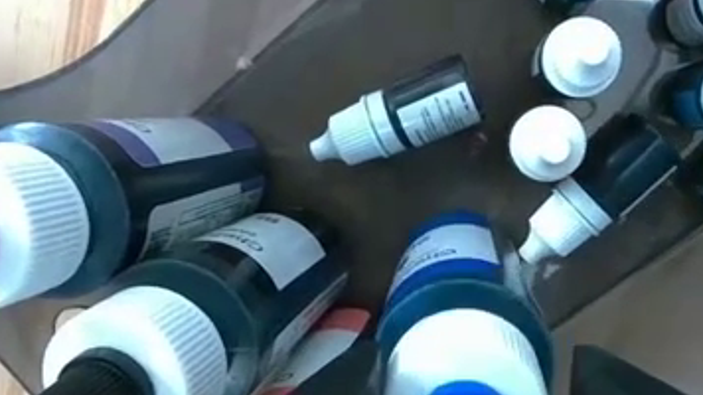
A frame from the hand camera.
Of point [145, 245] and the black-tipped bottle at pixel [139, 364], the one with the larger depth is point [145, 245].
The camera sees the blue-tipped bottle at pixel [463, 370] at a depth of 92 mm.
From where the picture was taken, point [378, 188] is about 195 mm away.
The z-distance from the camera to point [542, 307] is 190 mm.
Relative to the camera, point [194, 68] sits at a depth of 204 mm.
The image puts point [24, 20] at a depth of 215 mm.
